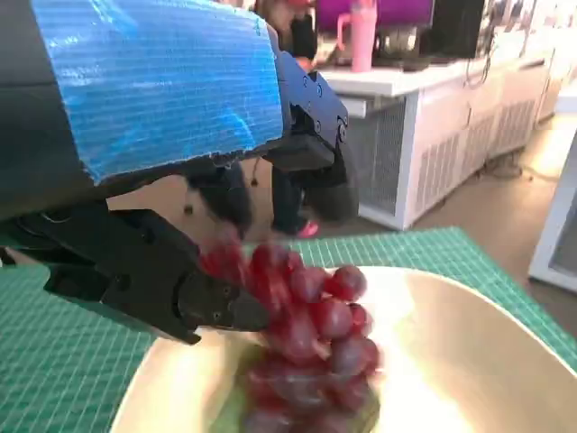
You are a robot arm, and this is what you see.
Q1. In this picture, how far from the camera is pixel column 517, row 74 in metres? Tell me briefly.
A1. Close to 2.278 metres.

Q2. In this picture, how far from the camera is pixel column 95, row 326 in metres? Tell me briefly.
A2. Close to 0.300 metres.

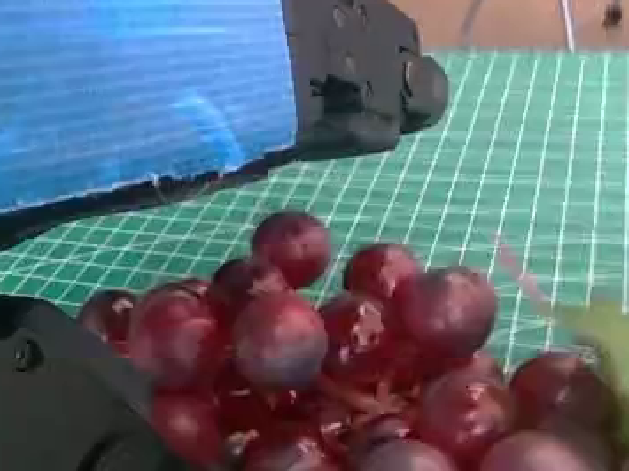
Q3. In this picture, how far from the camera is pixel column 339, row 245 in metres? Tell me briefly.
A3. Close to 0.234 metres.

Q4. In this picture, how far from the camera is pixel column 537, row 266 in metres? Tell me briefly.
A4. Close to 0.213 metres.

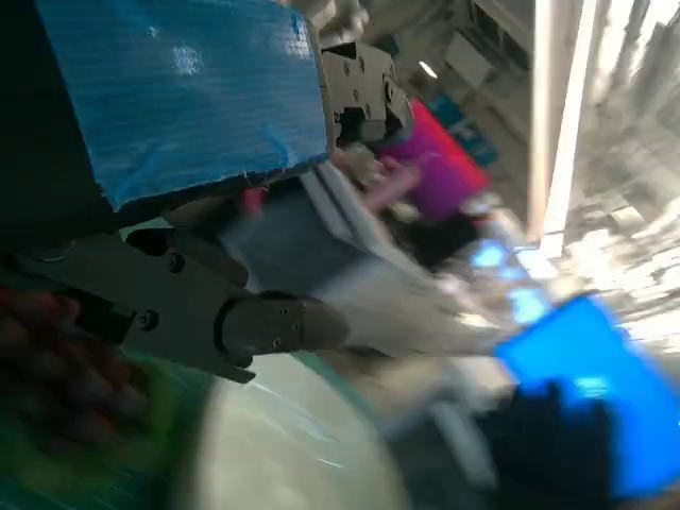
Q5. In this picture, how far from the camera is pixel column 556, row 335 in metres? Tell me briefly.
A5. Close to 1.348 metres.

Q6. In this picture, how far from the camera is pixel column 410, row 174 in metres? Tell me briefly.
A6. Close to 1.687 metres.

